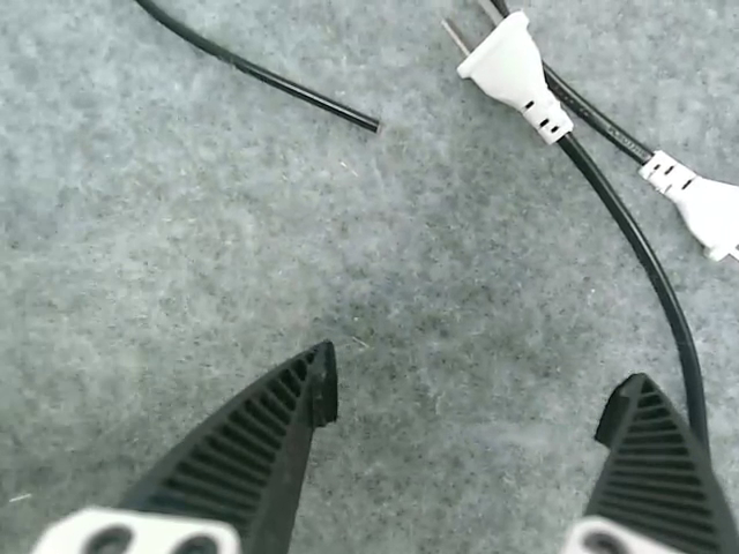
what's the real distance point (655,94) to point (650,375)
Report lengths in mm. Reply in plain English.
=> Around 97 mm.
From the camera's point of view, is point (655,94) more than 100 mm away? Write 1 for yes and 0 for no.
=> 1
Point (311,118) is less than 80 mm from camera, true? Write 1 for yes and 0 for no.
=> 0
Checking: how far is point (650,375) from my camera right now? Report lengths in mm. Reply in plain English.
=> 162 mm or so.
